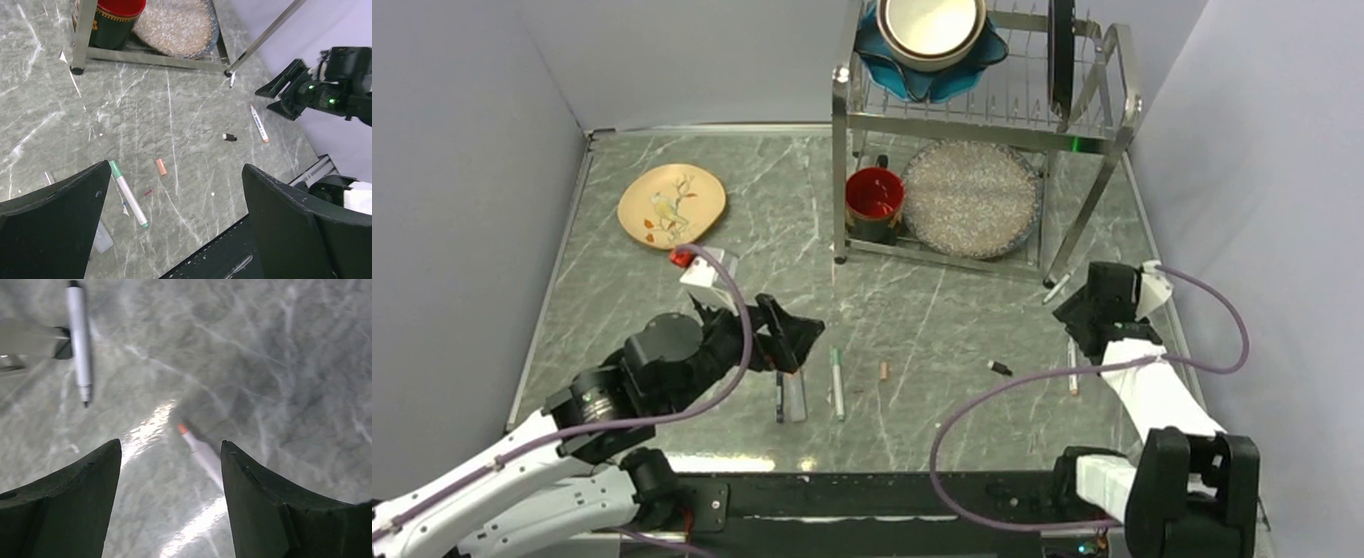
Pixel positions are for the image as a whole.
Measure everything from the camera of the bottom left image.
What's the spatial distance between pixel 365,438 and the orange-tipped pen @ 201,451?
A: 10.0 centimeters B: 16.0 centimeters
A
Check which of pixel 91,510 and the orange-tipped pen @ 201,451 is farther from the camera.
A: the orange-tipped pen @ 201,451 B: pixel 91,510
A
Depth reading at pixel 225,323?
A: 24.6 centimeters B: 17.3 centimeters C: 34.8 centimeters D: 49.4 centimeters
B
I need to know which is nearer the camera, pixel 365,438 or pixel 19,318.
A: pixel 365,438 B: pixel 19,318
A
What's the distance to pixel 196,385 from the camera position?
A: 18.4 centimeters B: 28.9 centimeters C: 11.8 centimeters D: 45.3 centimeters
A
Estimate the camera's range to pixel 284,413.
A: 4.8 centimeters B: 17.4 centimeters C: 9.2 centimeters D: 33.2 centimeters
B
